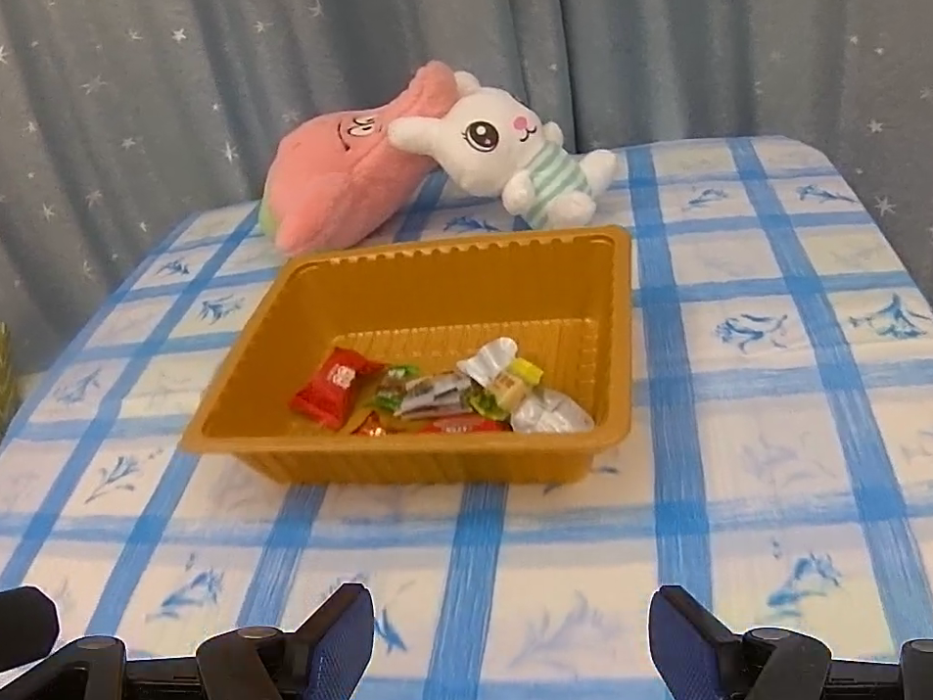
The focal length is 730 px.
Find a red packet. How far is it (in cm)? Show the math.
Location: (325, 398)
Edges: (312, 418), (359, 353)
Size in pixels = sqrt((359 - 312)^2 + (418 - 353)^2) = 80 px
True size: about 5.7 cm
Depth = focal length * true size / size in pixels = 730 * 5.7 / 80 = 52.0 cm
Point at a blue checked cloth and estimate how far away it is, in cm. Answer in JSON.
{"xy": [819, 465], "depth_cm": 40.4}
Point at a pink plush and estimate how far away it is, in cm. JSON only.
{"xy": [336, 178], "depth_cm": 62.4}
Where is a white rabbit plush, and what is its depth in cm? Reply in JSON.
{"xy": [493, 147], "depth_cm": 58.1}
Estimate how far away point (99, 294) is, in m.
1.01
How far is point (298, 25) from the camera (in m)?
0.77
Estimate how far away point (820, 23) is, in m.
0.72
